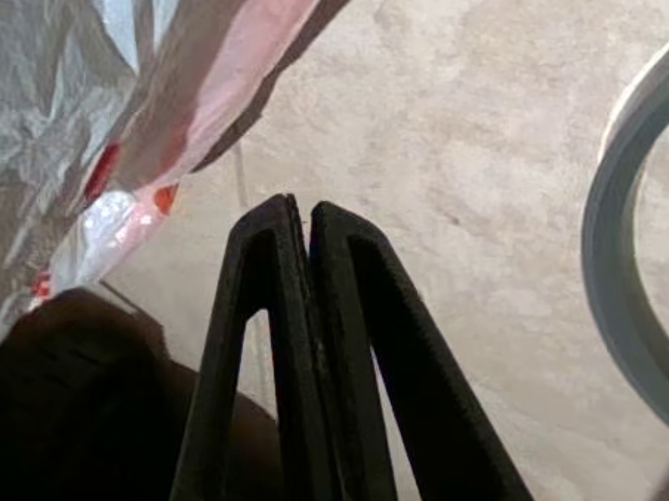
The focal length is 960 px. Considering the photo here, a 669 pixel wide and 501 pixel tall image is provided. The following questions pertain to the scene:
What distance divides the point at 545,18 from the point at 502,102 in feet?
0.14

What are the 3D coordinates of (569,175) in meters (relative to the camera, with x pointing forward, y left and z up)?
(0.379, -0.087, 0.028)

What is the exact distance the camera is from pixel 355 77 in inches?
15.89

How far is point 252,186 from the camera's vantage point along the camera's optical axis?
1.594 ft

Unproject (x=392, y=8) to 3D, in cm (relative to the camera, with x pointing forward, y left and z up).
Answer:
(37.1, -2.0, 9.1)

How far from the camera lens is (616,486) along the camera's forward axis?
1.608 ft

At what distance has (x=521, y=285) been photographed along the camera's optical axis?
17.05 inches

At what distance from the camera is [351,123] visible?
0.42 m

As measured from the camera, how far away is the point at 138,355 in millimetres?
646

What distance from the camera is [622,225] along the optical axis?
0.36 metres

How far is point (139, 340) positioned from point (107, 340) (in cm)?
2.3

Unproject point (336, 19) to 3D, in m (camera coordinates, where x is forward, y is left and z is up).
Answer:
(0.389, 0.001, 0.092)

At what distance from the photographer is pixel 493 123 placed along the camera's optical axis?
0.38 metres

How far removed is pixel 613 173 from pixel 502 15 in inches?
2.66

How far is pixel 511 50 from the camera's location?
35.6 centimetres
